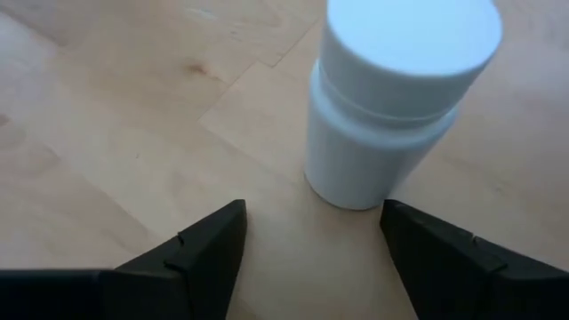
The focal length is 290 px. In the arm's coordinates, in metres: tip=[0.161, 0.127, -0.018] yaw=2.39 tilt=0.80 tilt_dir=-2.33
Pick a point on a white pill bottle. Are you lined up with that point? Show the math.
White pill bottle: at (391, 107)
Where the gripper would land if it went straight down: (313, 210)
Error right in the image ≈ 0.010 m
Error up in the image ≈ 0.002 m
Image right, in the arm's axes = (cos(yaw), sin(yaw)) = (cos(2.39), sin(2.39)) = (-0.731, 0.683)
Image up, in the arm's axes = (-sin(yaw), cos(yaw)) = (-0.683, -0.731)
Move = error right × image right + error up × image up = 0.010 × (-0.731, 0.683) + 0.002 × (-0.683, -0.731) = (-0.009, 0.005) m
New position = tip + move = (0.161, 0.127) + (-0.009, 0.005) = (0.152, 0.132) m
Distance to move = √((-0.009)² + 0.005²) = 0.010 m
Lined up (within 0.02 m)? 0.010 < 0.02, so yes
